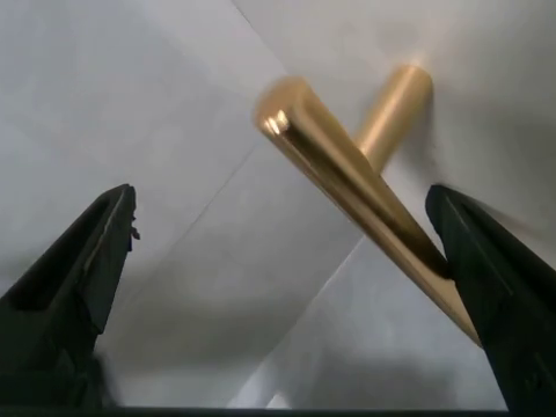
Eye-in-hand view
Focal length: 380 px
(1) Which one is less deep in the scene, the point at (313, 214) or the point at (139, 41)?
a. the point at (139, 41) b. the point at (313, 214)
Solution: a
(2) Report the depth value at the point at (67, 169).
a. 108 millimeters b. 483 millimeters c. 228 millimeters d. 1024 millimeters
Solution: b
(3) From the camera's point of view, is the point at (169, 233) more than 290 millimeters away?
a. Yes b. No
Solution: a
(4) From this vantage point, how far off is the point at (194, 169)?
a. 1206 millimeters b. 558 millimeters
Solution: b
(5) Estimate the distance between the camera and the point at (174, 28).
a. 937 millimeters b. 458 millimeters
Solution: b
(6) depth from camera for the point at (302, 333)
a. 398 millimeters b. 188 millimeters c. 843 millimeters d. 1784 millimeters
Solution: c
